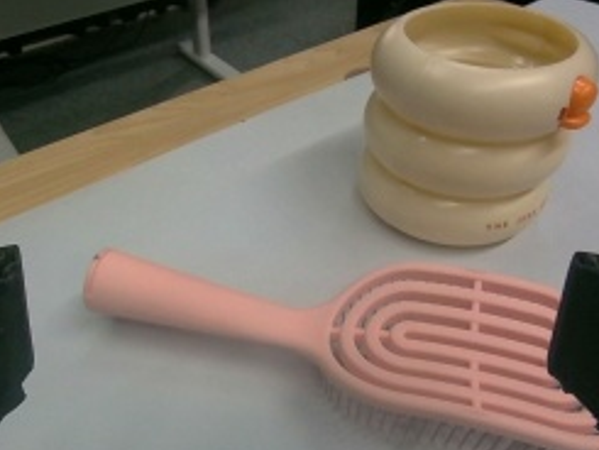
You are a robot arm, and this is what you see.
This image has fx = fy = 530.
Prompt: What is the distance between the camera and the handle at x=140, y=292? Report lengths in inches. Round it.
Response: 9in

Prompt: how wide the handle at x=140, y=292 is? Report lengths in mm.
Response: 21mm

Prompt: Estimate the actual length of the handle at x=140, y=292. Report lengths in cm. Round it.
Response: 10cm

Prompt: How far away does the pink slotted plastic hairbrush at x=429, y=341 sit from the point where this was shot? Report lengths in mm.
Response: 208mm

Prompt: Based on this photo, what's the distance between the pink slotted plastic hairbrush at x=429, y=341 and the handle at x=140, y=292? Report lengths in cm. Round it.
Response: 12cm

